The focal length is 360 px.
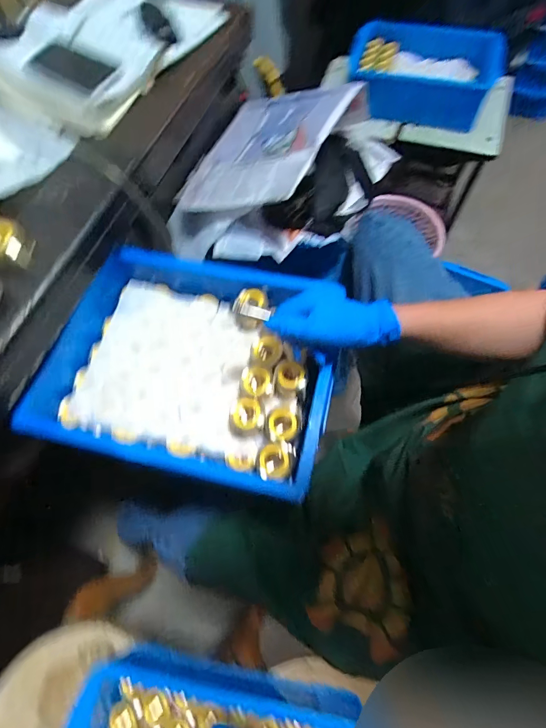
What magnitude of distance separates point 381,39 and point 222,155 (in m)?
0.591

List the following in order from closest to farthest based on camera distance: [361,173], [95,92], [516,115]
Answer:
[95,92]
[361,173]
[516,115]

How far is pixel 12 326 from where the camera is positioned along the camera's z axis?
0.378 metres

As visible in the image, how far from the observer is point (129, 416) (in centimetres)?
44.9

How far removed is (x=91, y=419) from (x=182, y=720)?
40.6 centimetres

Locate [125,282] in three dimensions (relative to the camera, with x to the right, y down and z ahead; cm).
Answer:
(-21.1, -11.7, 51.5)

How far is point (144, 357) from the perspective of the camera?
0.490m

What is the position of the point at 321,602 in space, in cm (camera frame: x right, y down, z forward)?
(5.8, 28.2, 42.4)

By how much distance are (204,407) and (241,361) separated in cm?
7.7

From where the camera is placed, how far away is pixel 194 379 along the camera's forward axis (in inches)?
18.73

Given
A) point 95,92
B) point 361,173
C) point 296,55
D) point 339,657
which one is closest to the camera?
point 339,657

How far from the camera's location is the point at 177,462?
0.391m

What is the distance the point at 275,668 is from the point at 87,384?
0.470 m

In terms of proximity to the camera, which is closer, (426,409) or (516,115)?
(426,409)

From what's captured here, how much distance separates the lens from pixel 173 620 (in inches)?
34.50

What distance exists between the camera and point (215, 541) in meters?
0.517

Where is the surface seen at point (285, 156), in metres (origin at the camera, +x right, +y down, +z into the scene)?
(0.022, -0.355, 0.615)

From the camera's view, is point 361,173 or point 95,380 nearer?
point 95,380

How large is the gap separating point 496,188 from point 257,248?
1233 mm

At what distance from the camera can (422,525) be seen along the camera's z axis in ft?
1.242

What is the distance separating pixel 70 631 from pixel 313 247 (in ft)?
2.380

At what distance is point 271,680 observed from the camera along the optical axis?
48.8 cm
